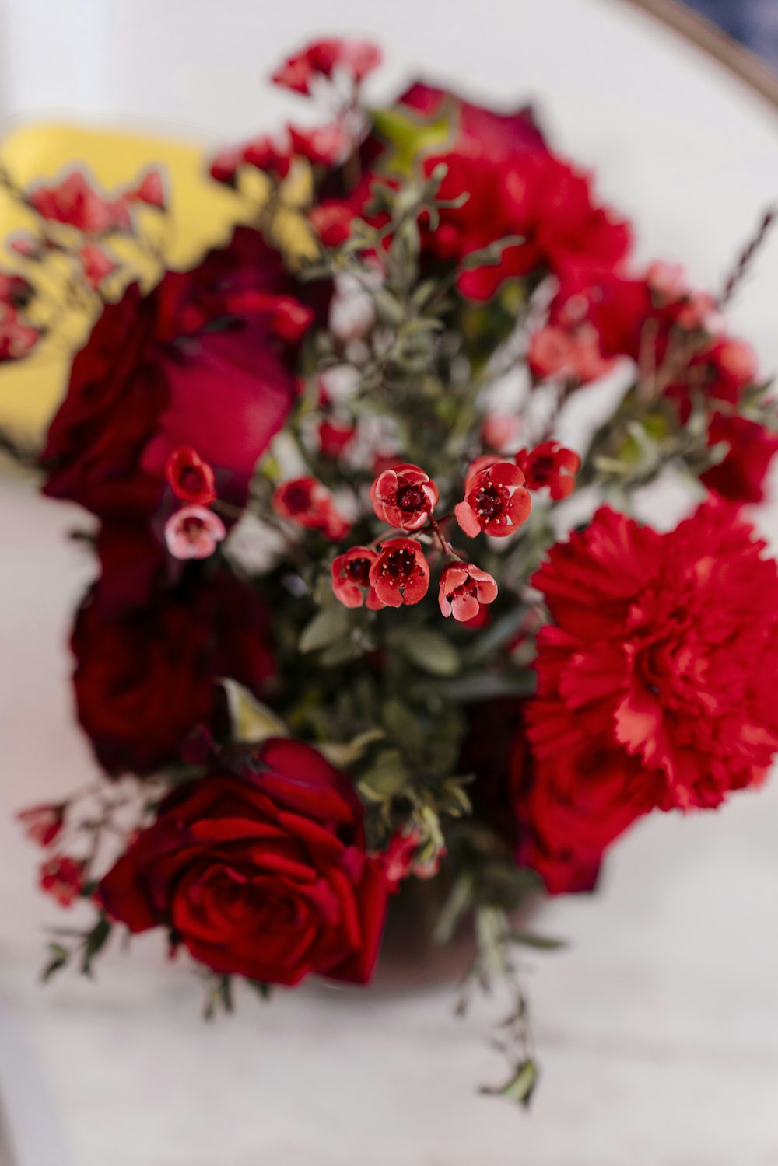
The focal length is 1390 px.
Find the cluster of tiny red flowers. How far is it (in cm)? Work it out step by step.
Pixel: (474, 517)
Endpoints: (338, 598), (572, 452)
Apparent size = sqrt((572 - 338)**2 + (598 - 452)**2) = 276 px
Physical size ~ 4.7 cm
Depth = focal length * physical size / apparent size = 1390 * 4.7 / 276 = 23.7 cm
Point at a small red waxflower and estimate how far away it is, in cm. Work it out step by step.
Pixel: (492, 499)
Endpoints: (474, 538), (507, 462)
Apparent size = sqrt((507 - 474)**2 + (538 - 462)**2) = 83 px
Physical size ~ 1.4 cm
Depth = focal length * physical size / apparent size = 1390 * 1.4 / 83 = 23.4 cm
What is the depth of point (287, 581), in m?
0.37
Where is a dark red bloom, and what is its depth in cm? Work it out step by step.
Pixel: (176, 386)
Endpoints: (76, 500), (282, 263)
Apparent size = sqrt((282 - 76)**2 + (500 - 263)**2) = 314 px
Physical size ~ 6.6 cm
Depth = focal length * physical size / apparent size = 1390 * 6.6 / 314 = 29.2 cm
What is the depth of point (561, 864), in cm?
32.9
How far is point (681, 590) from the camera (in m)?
0.26
